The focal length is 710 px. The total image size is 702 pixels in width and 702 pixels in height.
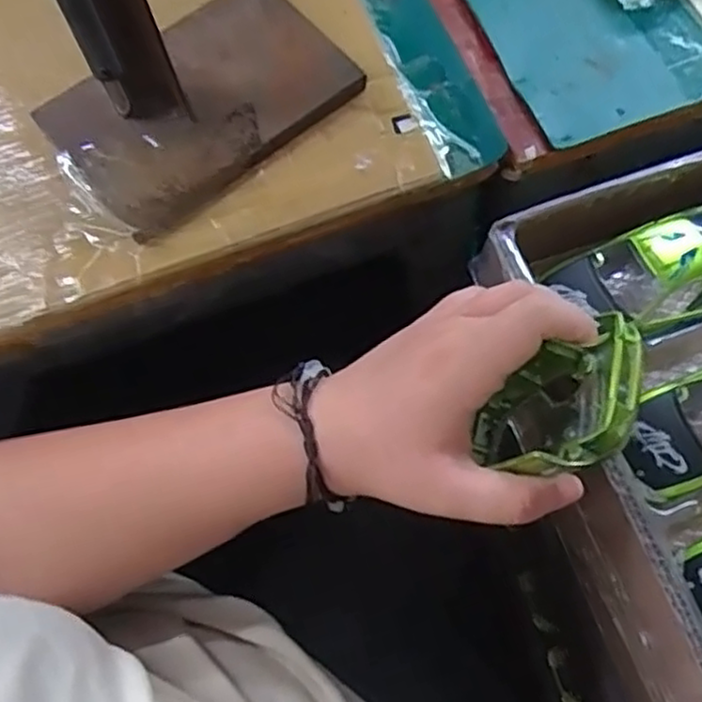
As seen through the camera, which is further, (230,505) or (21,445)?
(21,445)

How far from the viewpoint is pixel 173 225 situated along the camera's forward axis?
1.213ft

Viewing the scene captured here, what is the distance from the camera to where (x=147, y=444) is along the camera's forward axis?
1.168ft

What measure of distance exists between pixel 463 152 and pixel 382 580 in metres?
0.276

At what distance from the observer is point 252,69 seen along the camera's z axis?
0.406 metres

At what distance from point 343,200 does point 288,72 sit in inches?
3.19

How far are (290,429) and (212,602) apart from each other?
0.528 feet

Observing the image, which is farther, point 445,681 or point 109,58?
point 445,681

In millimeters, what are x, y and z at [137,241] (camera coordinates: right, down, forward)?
(-107, -55, 371)

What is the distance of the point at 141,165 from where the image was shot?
376 millimetres

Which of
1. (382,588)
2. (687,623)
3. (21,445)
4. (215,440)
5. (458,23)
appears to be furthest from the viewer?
(382,588)

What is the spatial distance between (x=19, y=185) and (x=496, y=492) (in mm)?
297

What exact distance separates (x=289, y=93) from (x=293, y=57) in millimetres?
22

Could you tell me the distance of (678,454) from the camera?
326 millimetres

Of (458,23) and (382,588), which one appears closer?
(458,23)

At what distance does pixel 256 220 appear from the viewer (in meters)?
0.378

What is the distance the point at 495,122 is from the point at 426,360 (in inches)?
6.43

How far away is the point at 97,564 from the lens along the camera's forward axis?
353 millimetres

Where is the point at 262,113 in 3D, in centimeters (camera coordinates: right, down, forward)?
(-4.7, -12.7, 39.5)

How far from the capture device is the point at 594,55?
0.406m

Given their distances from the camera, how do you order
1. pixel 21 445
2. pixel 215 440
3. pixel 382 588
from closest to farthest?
pixel 215 440 → pixel 21 445 → pixel 382 588

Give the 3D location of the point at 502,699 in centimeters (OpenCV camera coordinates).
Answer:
(10.2, 23.4, 46.2)

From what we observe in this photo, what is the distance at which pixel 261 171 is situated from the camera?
38.6 centimetres
